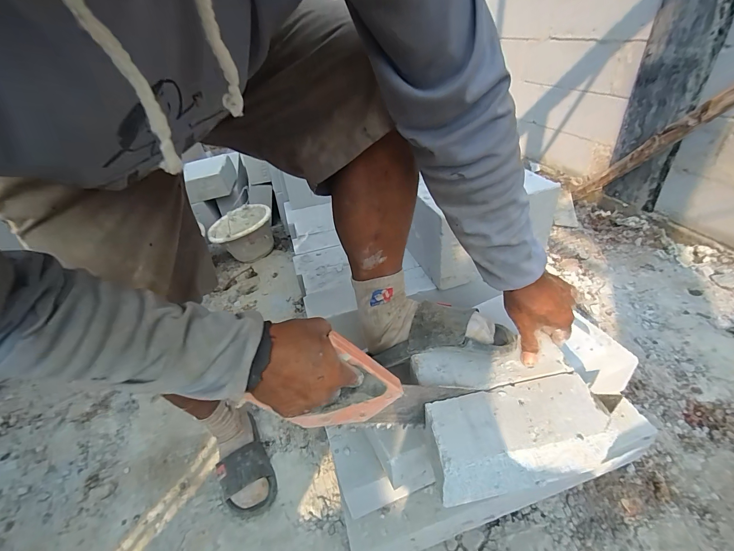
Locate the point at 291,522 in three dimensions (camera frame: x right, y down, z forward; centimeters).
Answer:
(-14.9, 48.8, 68.5)

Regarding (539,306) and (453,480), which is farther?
(539,306)

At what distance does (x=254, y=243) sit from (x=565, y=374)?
3.825 feet

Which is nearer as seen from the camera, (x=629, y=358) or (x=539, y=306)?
(x=539, y=306)

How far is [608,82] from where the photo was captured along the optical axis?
4.781ft

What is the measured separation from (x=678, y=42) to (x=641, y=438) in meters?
1.370

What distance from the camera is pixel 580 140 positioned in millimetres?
1650

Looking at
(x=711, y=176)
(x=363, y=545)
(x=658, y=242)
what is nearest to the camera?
(x=363, y=545)

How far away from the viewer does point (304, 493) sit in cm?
71.8

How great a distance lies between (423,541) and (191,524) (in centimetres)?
47.4

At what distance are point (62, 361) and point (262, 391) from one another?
0.482ft

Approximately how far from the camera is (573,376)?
0.420m

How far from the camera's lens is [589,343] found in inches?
22.73

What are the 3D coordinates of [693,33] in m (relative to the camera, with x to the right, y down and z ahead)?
(1.105, -0.819, 1.110)

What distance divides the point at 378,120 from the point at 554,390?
1.220ft

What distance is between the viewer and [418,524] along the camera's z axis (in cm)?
57.2

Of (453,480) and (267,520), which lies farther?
(267,520)

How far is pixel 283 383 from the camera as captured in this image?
0.307 meters

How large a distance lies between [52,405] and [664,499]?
5.016ft

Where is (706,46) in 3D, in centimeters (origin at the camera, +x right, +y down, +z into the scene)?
(115.3, -77.7, 111.2)

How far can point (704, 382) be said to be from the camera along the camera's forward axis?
32.66 inches

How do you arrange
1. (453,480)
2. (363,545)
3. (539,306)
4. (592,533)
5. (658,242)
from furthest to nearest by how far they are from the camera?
(658,242) > (592,533) > (363,545) > (539,306) > (453,480)

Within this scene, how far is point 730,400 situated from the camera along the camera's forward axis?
79.8 centimetres
